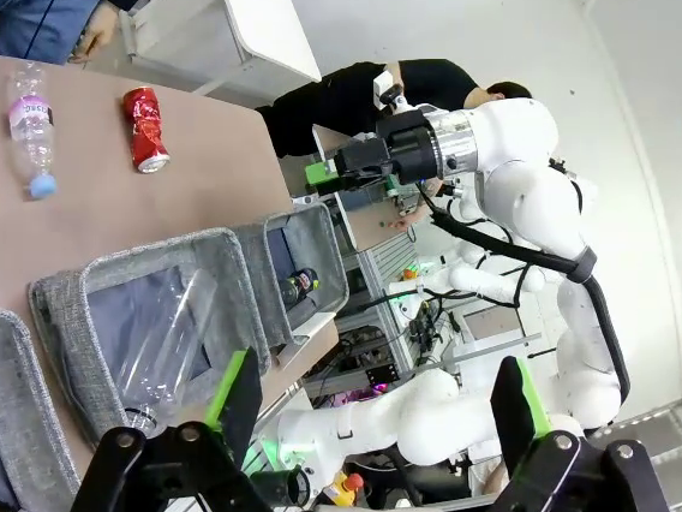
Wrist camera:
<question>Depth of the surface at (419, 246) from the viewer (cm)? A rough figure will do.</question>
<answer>The surface at (419, 246) sits about 318 centimeters away.</answer>
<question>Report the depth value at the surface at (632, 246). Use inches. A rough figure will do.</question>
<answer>The depth is 111 inches.</answer>
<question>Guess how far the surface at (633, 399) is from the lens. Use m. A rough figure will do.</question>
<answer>Close to 3.05 meters.</answer>
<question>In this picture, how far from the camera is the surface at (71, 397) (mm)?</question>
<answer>Estimated at 388 millimeters.</answer>
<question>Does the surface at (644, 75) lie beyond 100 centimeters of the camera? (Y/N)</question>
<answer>Y</answer>
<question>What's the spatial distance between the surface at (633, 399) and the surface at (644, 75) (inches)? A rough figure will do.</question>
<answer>I get 104 inches.</answer>
